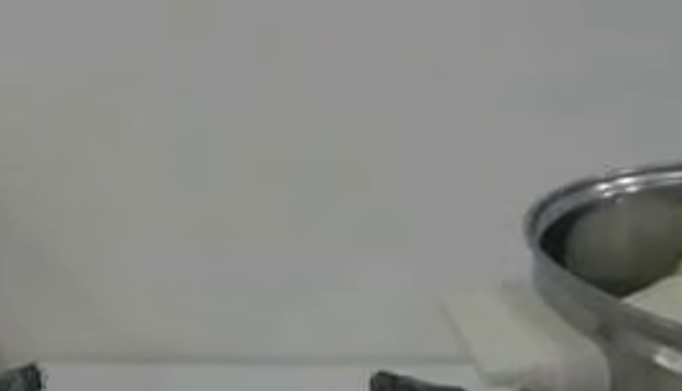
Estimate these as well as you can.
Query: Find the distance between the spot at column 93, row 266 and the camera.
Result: 727 mm
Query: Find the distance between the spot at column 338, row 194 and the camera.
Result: 718 mm
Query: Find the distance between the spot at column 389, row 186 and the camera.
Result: 718 mm
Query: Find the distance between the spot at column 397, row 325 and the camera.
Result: 744 mm
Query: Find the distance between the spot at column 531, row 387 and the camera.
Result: 331 mm
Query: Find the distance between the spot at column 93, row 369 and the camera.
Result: 724 mm
